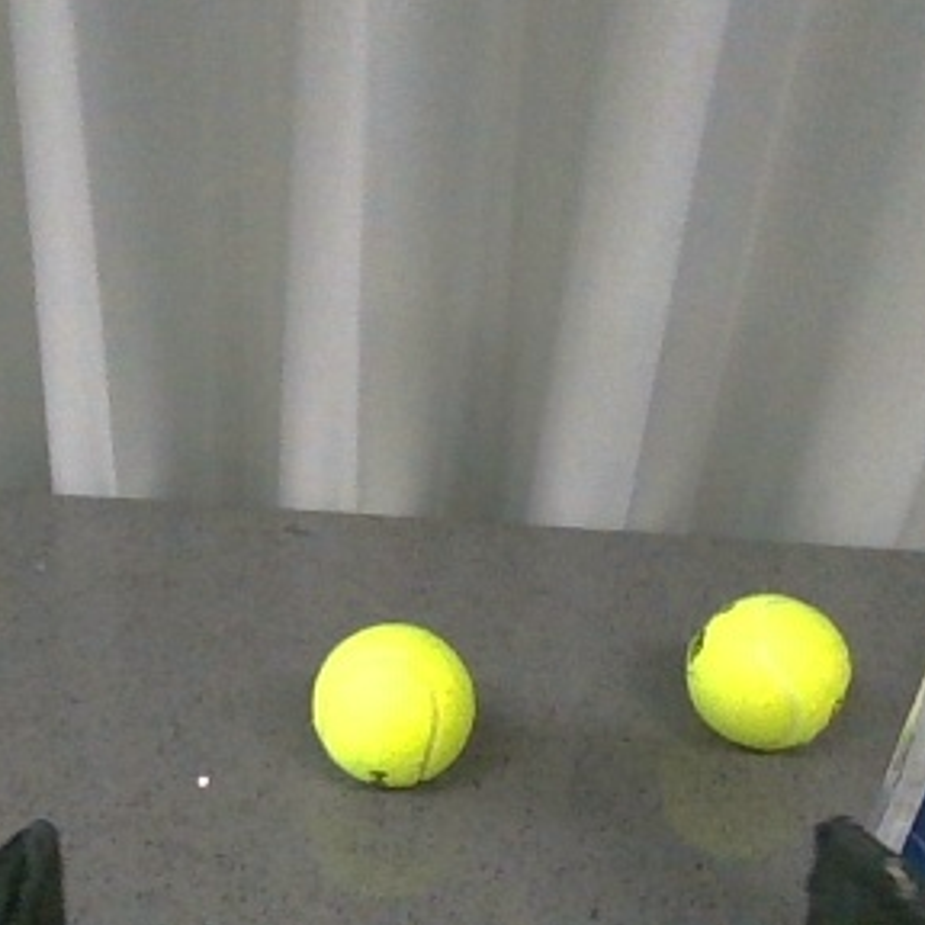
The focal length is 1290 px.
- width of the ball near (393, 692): 0.065 m.
